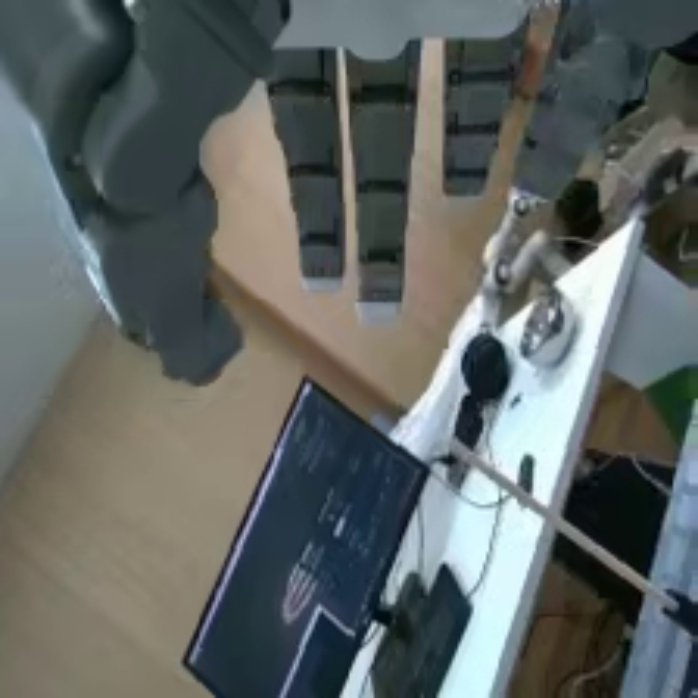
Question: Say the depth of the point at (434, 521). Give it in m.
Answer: 1.016 metres.

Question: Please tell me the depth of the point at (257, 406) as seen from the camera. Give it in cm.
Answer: 262.7 centimetres.

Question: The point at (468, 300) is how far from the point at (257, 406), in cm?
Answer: 141.7 centimetres.

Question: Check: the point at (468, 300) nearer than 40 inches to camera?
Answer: No.

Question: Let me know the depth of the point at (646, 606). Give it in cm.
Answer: 30.3 centimetres.

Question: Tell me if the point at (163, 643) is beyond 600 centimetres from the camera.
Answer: No.

